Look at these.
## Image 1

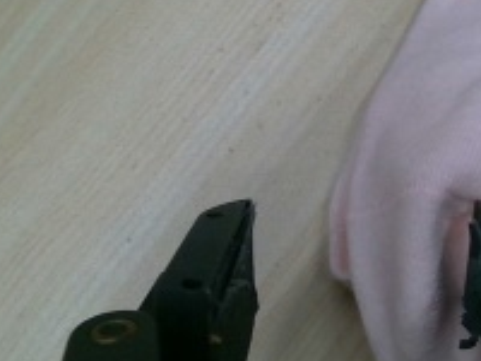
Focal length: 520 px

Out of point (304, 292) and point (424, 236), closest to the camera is point (424, 236).
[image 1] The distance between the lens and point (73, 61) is 15.5 cm.
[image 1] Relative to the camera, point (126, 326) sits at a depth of 7.2 cm.
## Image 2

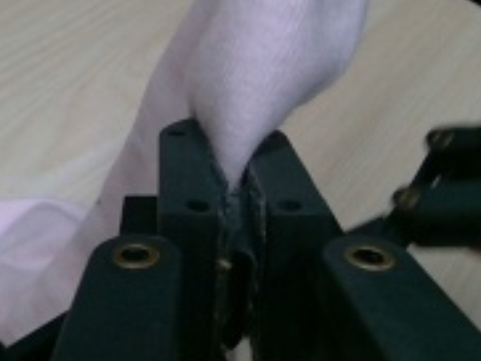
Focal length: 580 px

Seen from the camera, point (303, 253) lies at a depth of 8.4 cm.
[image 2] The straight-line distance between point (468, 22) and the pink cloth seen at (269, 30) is 33.6 cm.
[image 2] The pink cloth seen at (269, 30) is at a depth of 9.9 cm.
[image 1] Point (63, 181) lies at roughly 14.6 cm from the camera.
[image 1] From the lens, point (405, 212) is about 9.3 cm away.
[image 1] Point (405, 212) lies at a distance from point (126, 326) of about 5.2 cm.
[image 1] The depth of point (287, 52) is 14.2 cm.
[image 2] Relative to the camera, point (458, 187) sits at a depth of 16.2 cm.
